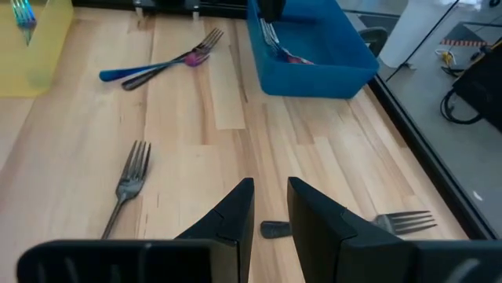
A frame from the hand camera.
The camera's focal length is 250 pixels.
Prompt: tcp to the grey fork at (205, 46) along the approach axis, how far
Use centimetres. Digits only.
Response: 39.0

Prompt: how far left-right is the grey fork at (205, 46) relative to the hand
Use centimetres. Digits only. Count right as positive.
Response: -9.1

